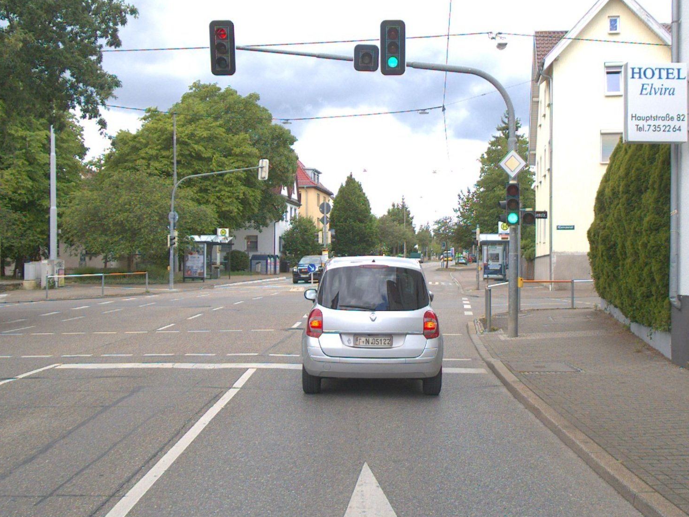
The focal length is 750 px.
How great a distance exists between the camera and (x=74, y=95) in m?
23.1

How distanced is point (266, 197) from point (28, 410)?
56358 millimetres

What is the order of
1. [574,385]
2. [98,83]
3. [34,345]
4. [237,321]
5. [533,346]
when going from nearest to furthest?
[574,385] < [533,346] < [34,345] < [237,321] < [98,83]

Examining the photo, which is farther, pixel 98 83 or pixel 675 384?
pixel 98 83

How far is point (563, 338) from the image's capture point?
14301 mm

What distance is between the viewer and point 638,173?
38.3ft

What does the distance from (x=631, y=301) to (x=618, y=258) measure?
96 cm

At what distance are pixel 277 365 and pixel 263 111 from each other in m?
55.3

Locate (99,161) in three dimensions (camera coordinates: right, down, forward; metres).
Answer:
(-20.78, -7.82, 64.92)

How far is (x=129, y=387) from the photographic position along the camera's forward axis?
914 cm

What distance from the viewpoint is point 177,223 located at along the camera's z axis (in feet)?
142

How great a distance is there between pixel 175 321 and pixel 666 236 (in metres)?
13.2

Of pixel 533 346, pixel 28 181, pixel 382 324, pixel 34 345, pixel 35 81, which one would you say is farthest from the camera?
pixel 28 181

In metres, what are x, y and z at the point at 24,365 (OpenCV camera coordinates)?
(-4.84, 1.54, 11.64)

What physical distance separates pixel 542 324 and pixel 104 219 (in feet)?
108

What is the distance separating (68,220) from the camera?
46264mm

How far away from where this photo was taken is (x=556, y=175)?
33.6 metres

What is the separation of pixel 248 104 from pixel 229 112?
5.45ft

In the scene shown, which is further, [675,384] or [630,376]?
[630,376]

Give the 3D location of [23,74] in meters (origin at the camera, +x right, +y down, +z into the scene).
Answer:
(-8.44, -4.62, 20.17)

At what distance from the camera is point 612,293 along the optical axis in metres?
16.4

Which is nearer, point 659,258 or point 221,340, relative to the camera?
point 659,258

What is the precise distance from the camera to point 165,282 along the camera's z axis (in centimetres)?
4488
